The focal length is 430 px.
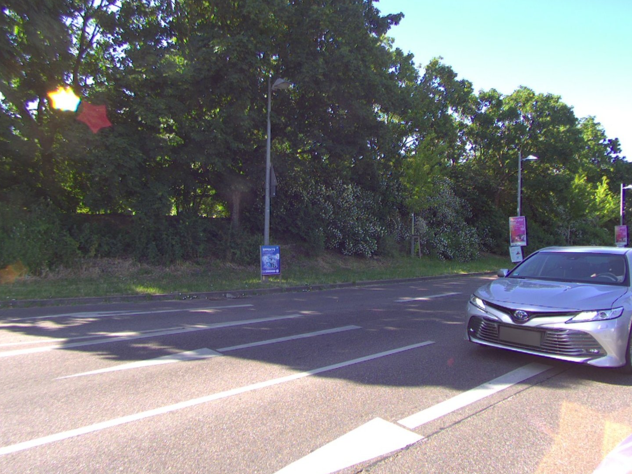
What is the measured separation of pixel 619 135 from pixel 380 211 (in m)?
42.1

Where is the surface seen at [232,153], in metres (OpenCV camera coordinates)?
(-2.78, -2.67, 14.14)

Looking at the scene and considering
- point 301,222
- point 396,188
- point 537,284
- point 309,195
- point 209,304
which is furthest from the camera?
point 396,188

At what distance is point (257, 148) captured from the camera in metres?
16.8

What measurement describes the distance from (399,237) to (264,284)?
534 inches

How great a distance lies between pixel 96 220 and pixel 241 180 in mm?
5603

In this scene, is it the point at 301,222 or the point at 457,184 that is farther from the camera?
the point at 457,184

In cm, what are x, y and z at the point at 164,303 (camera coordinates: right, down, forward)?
(-353, 150, 984)

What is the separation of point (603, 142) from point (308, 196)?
43.1 metres

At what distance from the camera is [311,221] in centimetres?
1963

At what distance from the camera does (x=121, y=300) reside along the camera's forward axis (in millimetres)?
10095

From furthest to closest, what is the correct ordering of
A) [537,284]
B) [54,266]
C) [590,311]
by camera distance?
[54,266] → [537,284] → [590,311]

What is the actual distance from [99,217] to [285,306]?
9.57 metres

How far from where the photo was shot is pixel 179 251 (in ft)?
45.4

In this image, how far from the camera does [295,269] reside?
16.5m

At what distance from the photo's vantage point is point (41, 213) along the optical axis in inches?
498

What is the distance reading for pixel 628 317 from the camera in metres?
5.19

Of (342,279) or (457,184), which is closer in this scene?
(342,279)

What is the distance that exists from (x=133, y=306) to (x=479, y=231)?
2559 centimetres

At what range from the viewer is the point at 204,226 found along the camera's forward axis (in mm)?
15153

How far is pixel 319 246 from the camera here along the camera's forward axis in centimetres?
1884

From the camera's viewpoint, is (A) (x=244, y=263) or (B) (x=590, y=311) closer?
(B) (x=590, y=311)

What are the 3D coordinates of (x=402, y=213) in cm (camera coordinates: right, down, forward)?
(492, -129, 2565)
